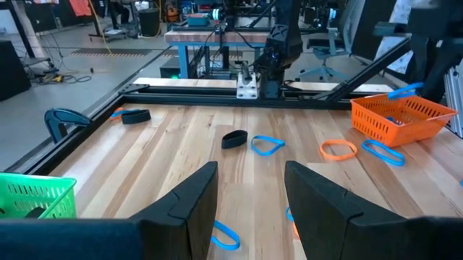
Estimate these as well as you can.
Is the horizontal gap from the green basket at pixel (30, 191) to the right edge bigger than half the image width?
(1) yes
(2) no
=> (1)
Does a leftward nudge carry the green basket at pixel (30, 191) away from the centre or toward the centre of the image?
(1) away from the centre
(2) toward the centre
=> (1)
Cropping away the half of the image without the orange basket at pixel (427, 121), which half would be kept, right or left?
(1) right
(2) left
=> (1)
